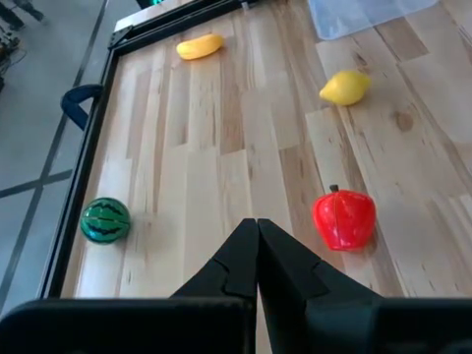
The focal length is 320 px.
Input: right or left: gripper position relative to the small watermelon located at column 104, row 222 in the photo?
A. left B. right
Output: B.
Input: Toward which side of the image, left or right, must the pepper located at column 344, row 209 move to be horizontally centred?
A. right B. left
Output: B.
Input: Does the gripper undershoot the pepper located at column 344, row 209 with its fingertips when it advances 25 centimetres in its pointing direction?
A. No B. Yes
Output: A.
